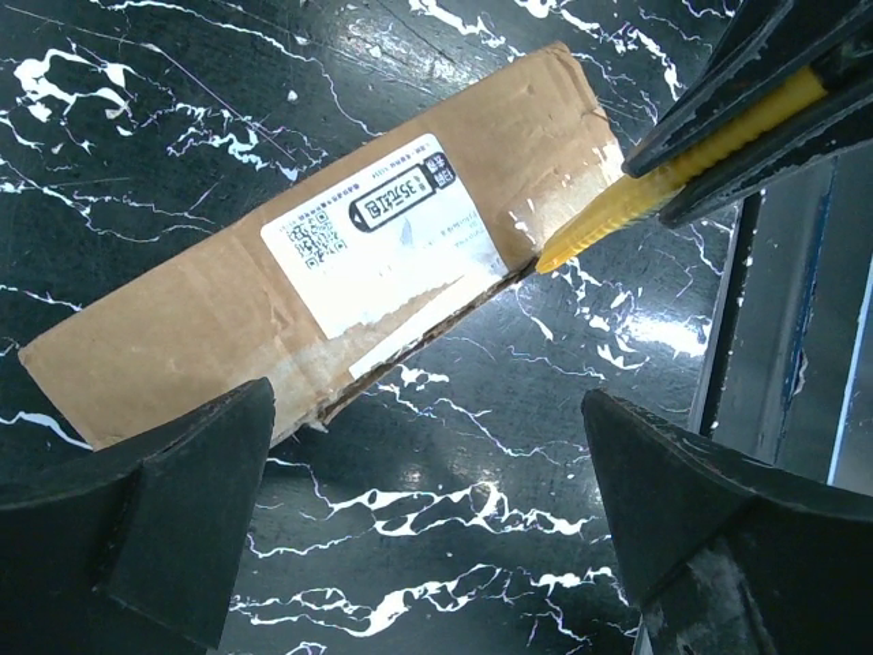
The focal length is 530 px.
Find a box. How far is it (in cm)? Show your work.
Location: (359, 265)
Opposite edges: (84, 436), (608, 127)
Size in the image = √((608 - 84)² + (436 - 127)²) = 608 px
Physical size ≈ 23.0 cm
Distance = focal length × physical size / size in the image = 530 × 23.0 / 608 = 20.0 cm
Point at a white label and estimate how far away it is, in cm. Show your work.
Location: (396, 232)
Opposite edges: (302, 297), (471, 200)
Size in the image = √((471 - 302)² + (297 - 200)²) = 195 px
Physical size ≈ 7.5 cm
Distance = focal length × physical size / size in the image = 530 × 7.5 / 195 = 20.4 cm
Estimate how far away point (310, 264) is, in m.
0.189
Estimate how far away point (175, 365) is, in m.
0.176
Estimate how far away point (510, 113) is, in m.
0.212
